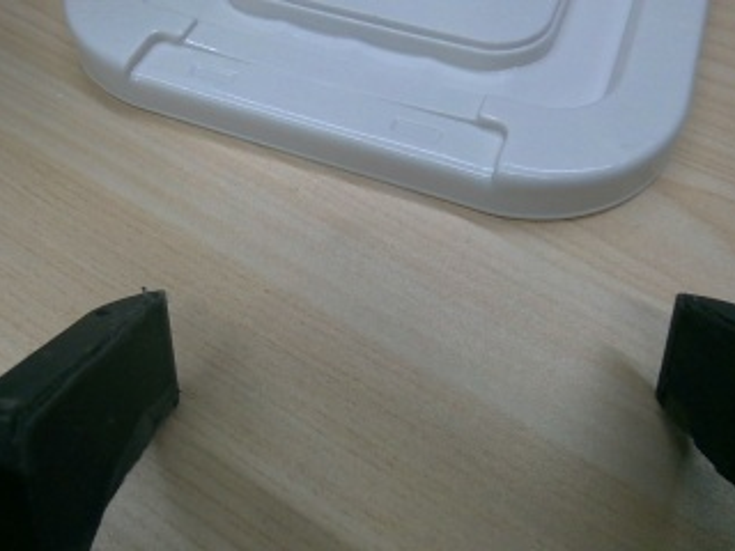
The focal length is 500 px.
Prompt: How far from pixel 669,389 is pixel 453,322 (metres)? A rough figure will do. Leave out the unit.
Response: 0.04

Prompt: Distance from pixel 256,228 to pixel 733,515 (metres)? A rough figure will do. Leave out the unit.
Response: 0.11

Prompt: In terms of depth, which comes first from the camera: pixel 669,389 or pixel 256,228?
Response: pixel 669,389

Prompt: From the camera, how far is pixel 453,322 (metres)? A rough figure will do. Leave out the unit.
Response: 0.10

